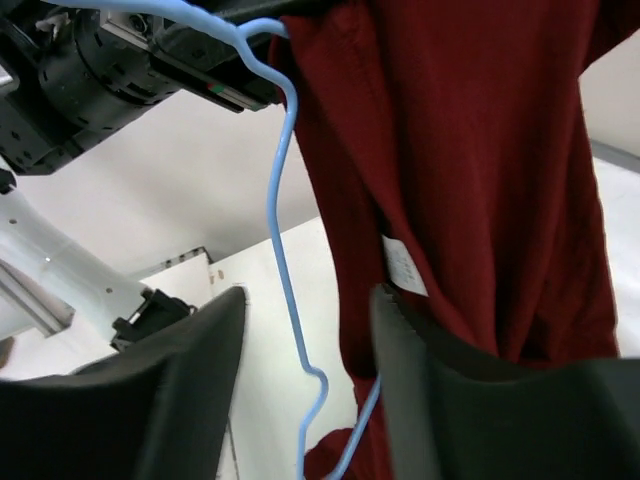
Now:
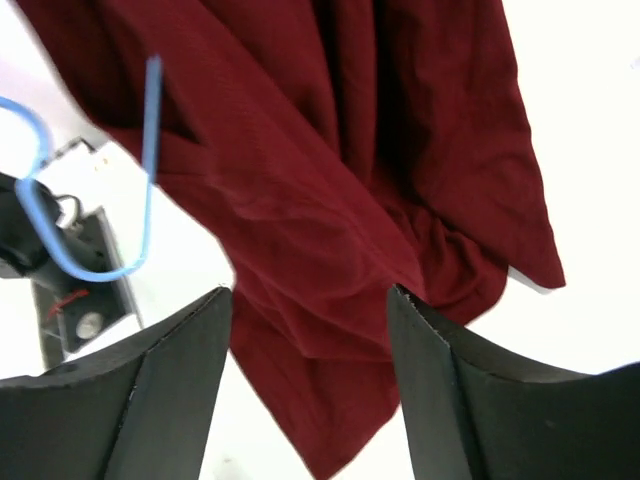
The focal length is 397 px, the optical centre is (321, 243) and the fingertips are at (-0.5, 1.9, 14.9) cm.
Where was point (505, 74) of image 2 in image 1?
[606, 323]
